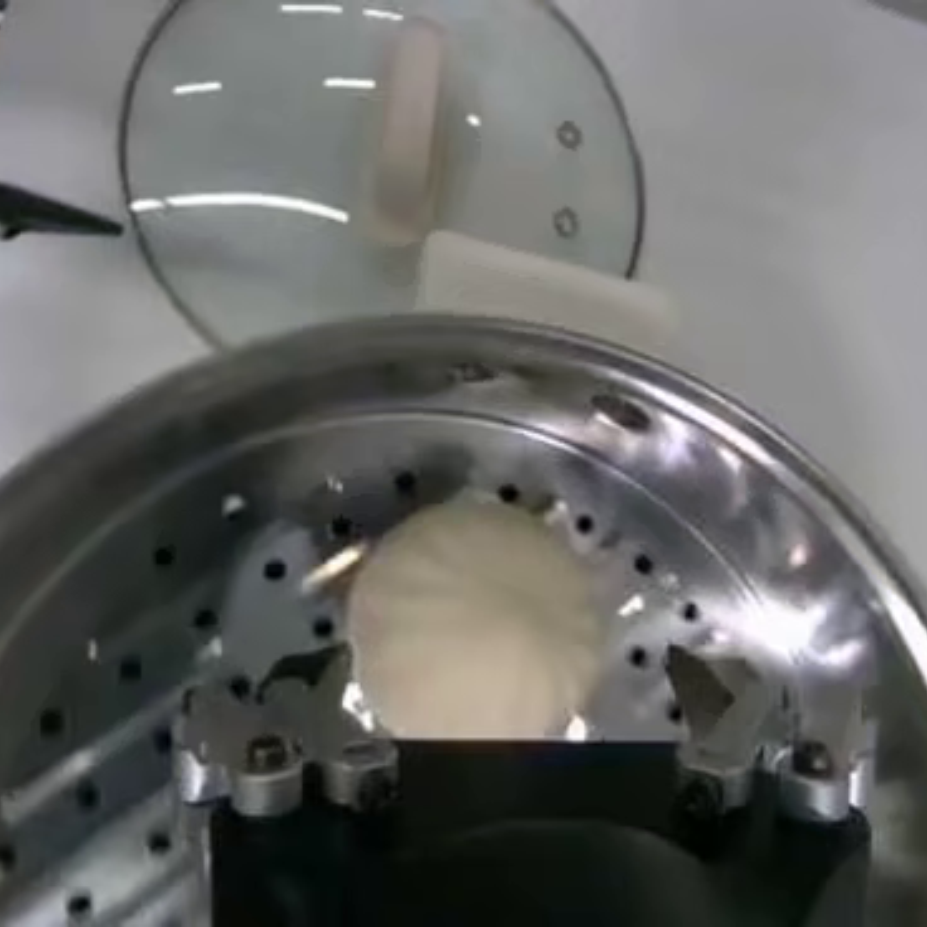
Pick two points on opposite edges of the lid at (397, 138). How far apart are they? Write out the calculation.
Real span: about 27.7 cm
Edge pixels: (128, 186), (619, 100)
Span in the image = sqrt((619 - 128)^2 + (186 - 100)^2) = 498 px
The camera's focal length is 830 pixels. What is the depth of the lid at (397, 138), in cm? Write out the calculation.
Depth = focal length * real span / span in the image = 830 * 27.7 / 498 = 46.2 cm
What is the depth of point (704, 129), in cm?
49.4
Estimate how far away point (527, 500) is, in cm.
24.2
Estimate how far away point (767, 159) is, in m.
0.500
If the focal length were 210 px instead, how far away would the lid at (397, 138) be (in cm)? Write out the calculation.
Depth = focal length * real span / span in the image = 210 * 27.7 / 498 = 11.7 cm
